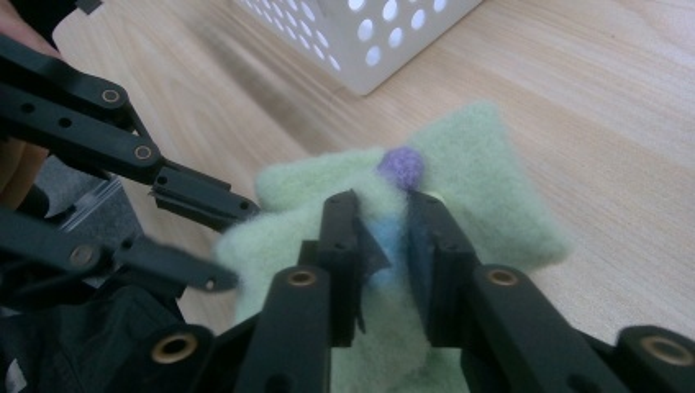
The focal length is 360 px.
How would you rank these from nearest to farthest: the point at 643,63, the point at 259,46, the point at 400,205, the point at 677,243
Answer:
the point at 400,205, the point at 677,243, the point at 643,63, the point at 259,46

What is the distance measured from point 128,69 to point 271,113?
0.544ft

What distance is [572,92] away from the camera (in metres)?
0.158

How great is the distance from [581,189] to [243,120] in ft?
0.591

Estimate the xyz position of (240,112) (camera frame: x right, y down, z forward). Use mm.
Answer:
(-67, -53, 223)

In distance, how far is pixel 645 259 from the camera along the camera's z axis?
121mm

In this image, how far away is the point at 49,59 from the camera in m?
0.115

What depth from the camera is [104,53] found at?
32.0 cm

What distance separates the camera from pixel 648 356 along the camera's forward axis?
50 mm

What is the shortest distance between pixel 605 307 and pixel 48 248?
0.175 meters

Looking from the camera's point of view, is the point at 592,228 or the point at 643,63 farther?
the point at 643,63

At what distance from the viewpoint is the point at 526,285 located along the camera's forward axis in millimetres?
65

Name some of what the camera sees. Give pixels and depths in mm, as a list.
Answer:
- toy (482, 154): 96 mm
- purple pompom (400, 166): 96 mm

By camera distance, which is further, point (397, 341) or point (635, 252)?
point (635, 252)

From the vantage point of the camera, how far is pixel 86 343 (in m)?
0.278

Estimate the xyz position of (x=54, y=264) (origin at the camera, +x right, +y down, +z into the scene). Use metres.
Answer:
(-0.084, 0.020, 0.101)

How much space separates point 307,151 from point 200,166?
0.229 ft

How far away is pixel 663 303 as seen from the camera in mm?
114
